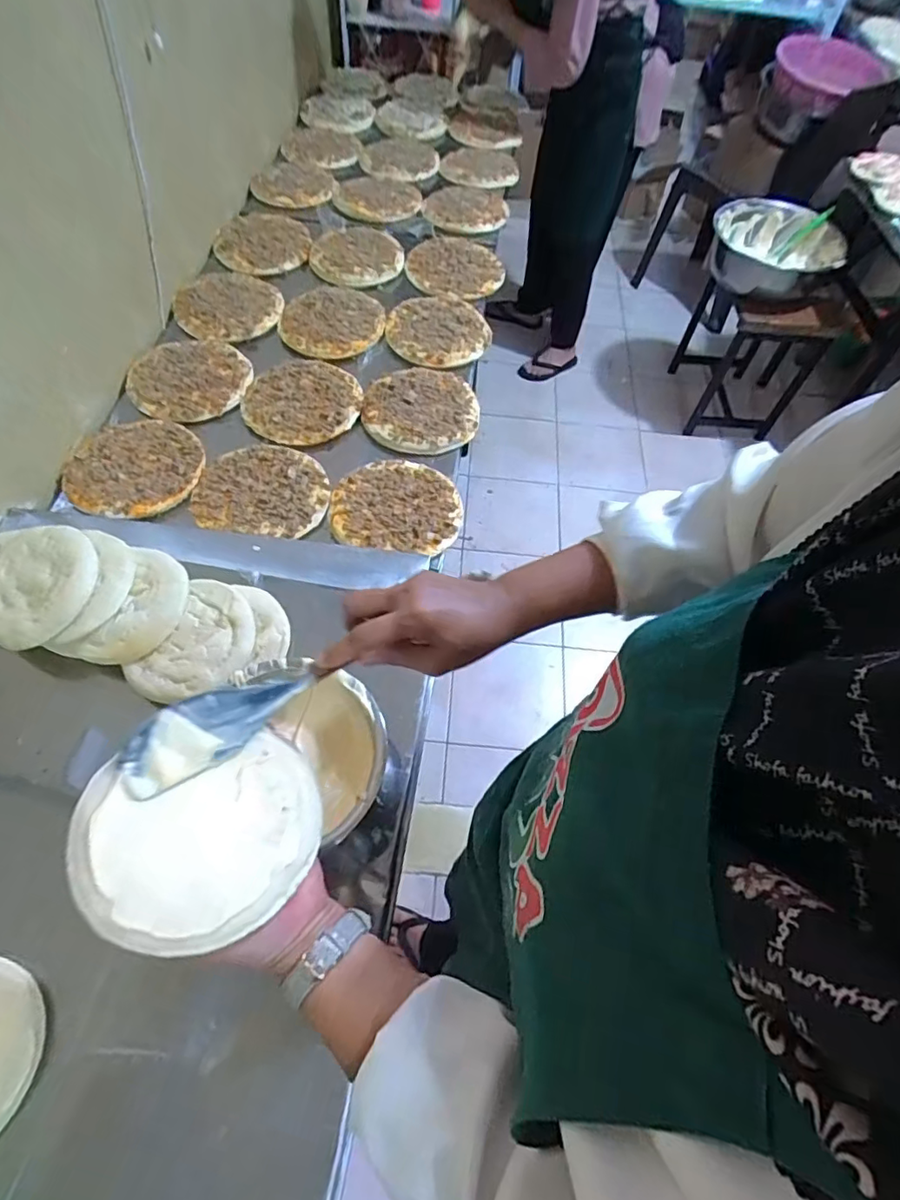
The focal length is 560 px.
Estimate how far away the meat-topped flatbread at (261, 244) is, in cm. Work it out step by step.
Endpoints: (212, 245), (311, 245)
True span ≈ 22.4 cm
Span in the image = 311 − 212 = 99 px
Distance from the camera = focal length × true span / span in the image = 560 × 22.4 / 99 = 126.7 cm
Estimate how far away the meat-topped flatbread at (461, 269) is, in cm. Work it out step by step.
Endpoints: (405, 261), (505, 277)
True span ≈ 22.8 cm
Span in the image = √((505 − 405)² + (277 − 261)²) = 101 px
Distance from the camera = focal length × true span / span in the image = 560 × 22.8 / 101 = 126.4 cm
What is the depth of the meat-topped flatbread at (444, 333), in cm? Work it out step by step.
Endpoints: (384, 333), (491, 333)
True span ≈ 21.5 cm
Span in the image = 491 − 384 = 107 px
Distance from the camera = focal length × true span / span in the image = 560 × 21.5 / 107 = 112.5 cm
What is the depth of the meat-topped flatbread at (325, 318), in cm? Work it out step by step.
Endpoints: (279, 323), (385, 323)
True span ≈ 21.4 cm
Span in the image = 385 − 279 = 106 px
Distance from the camera = focal length × true span / span in the image = 560 × 21.4 / 106 = 113.1 cm
